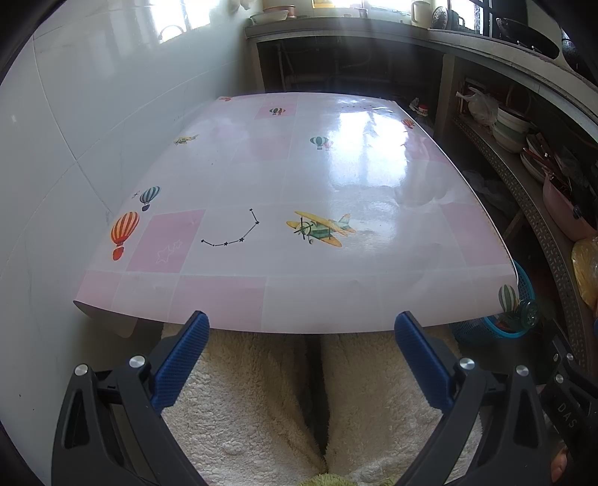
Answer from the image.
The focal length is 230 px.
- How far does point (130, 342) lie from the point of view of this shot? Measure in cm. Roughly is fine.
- Approximately 37 centimeters.
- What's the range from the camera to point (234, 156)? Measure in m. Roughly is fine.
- Roughly 0.35 meters from the viewpoint.
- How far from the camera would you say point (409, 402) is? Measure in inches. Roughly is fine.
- Its depth is about 6 inches.
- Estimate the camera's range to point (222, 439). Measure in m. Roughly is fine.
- The camera is 0.15 meters from point (222, 439).
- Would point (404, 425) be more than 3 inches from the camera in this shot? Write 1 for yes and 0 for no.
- 1
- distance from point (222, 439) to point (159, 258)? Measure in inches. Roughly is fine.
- ~8 inches
